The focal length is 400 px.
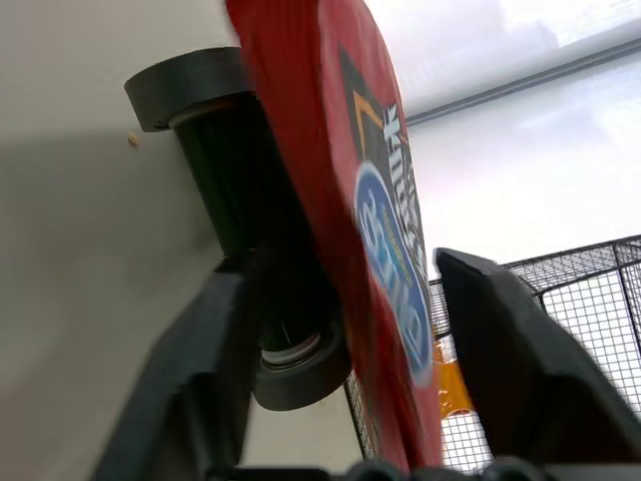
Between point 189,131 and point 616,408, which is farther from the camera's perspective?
point 189,131

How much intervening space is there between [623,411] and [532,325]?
0.059 feet

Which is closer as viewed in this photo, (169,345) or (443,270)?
(169,345)

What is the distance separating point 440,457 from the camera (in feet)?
0.358

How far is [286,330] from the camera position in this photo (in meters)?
0.130

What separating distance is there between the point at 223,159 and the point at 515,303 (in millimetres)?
92

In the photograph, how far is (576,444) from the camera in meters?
0.068

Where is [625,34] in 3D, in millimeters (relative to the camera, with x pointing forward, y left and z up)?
(749, -584, 397)

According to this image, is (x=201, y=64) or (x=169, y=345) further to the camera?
(x=201, y=64)

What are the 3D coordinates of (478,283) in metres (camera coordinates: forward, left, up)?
(0.082, -0.033, -0.009)

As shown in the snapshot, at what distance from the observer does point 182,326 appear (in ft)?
0.234

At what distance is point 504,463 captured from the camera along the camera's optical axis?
57 millimetres

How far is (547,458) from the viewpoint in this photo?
0.240ft

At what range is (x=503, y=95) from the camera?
80.3cm

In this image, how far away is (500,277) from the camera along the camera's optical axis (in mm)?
82

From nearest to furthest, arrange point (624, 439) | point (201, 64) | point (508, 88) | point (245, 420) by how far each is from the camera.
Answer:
point (624, 439) → point (245, 420) → point (201, 64) → point (508, 88)

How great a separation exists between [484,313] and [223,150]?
3.49 inches

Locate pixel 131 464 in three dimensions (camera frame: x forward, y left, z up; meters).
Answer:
(0.058, 0.028, -0.033)

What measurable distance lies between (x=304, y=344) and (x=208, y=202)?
0.057 m

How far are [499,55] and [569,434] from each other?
0.862 m

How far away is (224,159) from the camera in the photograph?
12.5 cm

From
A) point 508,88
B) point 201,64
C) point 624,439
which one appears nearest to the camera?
point 624,439

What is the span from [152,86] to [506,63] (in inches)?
33.08
